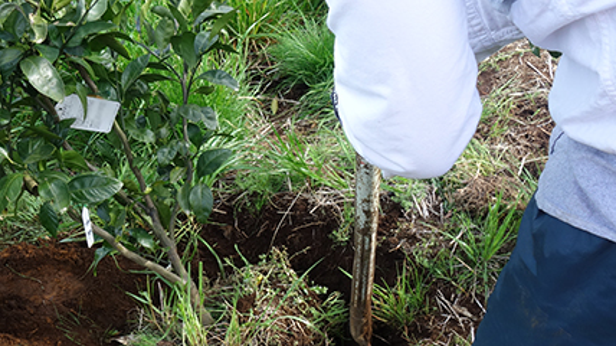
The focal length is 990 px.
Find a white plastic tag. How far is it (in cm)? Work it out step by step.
Pixel: (92, 114)
Opposite edges: (56, 108), (117, 114)
Span in pixels = √((117 − 56)² + (114 − 108)²) = 61 px
Actual span ≈ 10.0 cm
Depth = focal length × actual span ÷ span in pixels = 990 × 10.0 ÷ 61 = 162.3 cm
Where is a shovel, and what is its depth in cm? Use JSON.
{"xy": [364, 284], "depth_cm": 198.0}
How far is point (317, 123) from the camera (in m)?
2.58
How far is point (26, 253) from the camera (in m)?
2.27
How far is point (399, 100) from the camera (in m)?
1.18
